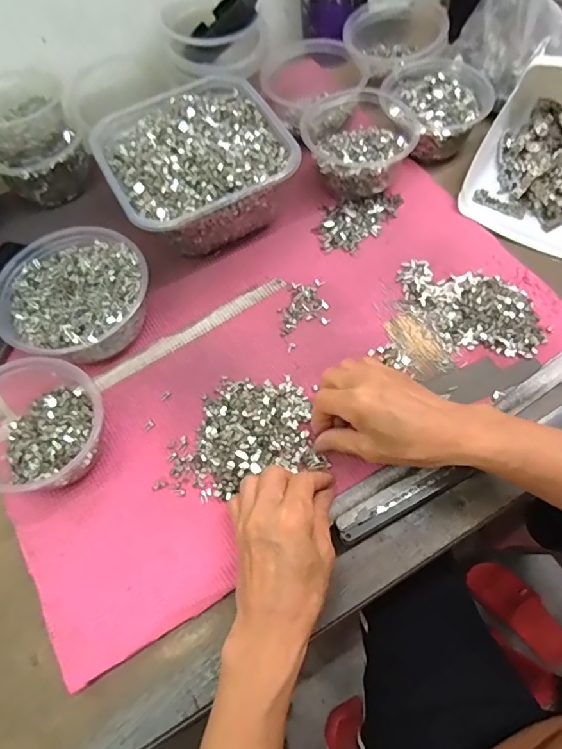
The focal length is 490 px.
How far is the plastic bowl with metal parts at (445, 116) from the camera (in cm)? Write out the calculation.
Edges: (408, 64), (451, 158)
Real size ≈ 11.6 cm
Size in the image = sqrt((451 - 408)^2 + (158 - 64)^2) = 103 px
Depth = focal length * real size / size in the image = 490 * 11.6 / 103 = 55.2 cm
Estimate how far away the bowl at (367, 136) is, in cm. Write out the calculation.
Edges: (315, 165), (415, 115)
Real size ≈ 11.9 cm
Size in the image = sqrt((415 - 315)^2 + (165 - 115)^2) = 112 px
Depth = focal length * real size / size in the image = 490 * 11.9 / 112 = 52.1 cm
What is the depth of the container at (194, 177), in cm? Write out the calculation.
Edges: (119, 204), (284, 125)
Real size ≈ 18.9 cm
Size in the image = sqrt((284 - 119)^2 + (204 - 125)^2) = 183 px
Depth = focal length * real size / size in the image = 490 * 18.9 / 183 = 50.6 cm
